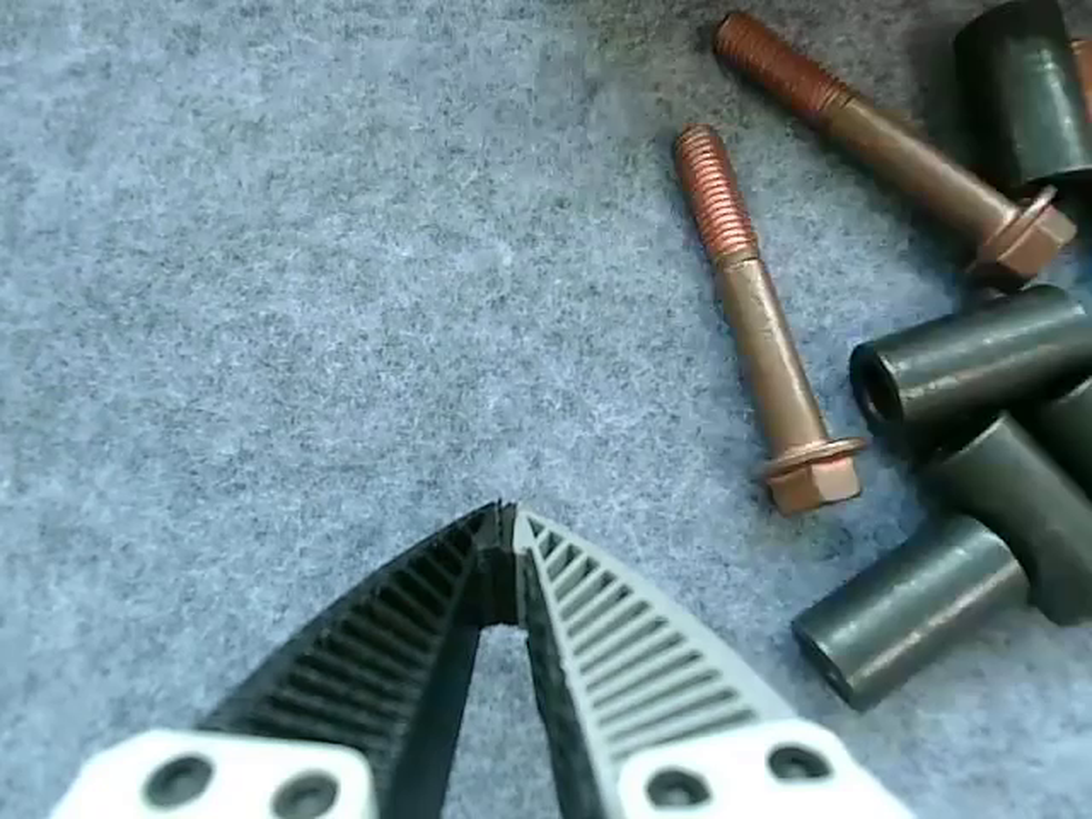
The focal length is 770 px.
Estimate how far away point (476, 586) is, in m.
0.111
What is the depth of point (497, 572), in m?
0.115
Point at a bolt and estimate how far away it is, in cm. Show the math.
Position in the image: (765, 340)
Edges: (719, 137), (823, 503)
Size in pixels = √((823 − 719)² + (503 − 137)²) = 380 px
Actual size ≈ 6.6 cm
Depth = focal length × actual size / size in pixels = 770 × 6.6 / 380 = 13.4 cm
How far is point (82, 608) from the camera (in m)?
0.133
